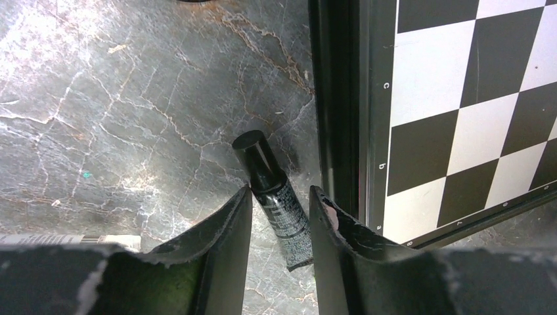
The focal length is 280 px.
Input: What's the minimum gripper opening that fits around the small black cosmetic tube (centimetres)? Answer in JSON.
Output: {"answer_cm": 1.8}
